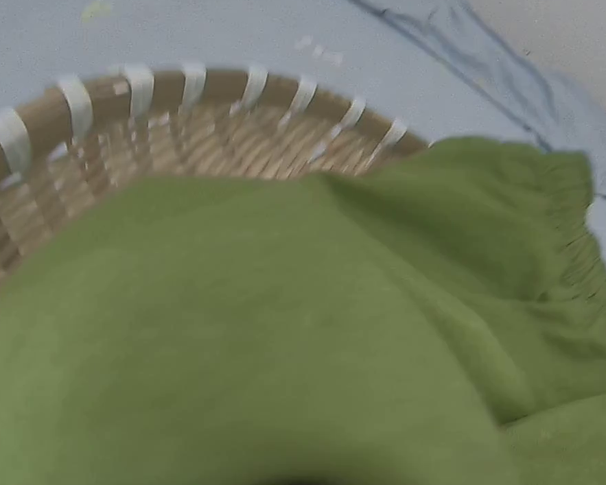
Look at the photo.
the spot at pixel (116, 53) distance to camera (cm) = 23
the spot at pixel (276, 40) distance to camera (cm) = 31
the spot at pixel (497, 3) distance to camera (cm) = 111
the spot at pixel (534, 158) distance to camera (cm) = 14
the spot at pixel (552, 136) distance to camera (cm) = 47
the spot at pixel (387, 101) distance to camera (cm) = 32
